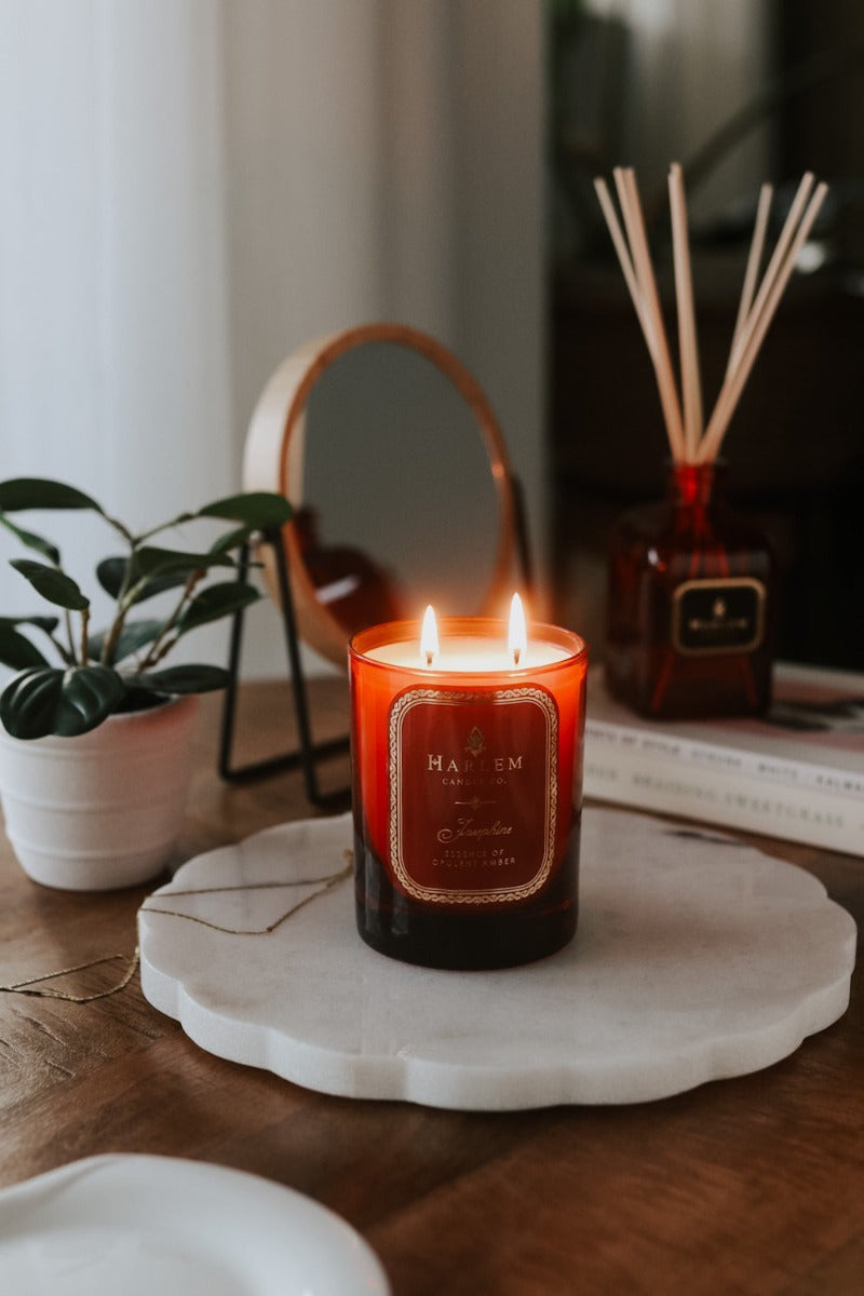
Please check if the round mirror's width goes beyond 400 millimeters.
Answer:
No.
Estimate the actual length of the lit candle. In millimeters, please. No need to be exact.
Answer:
122 millimeters.
Can you estimate how wide the lit candle actually is? In millimeters, please. No need to be exact.
Answer:
79 millimeters.
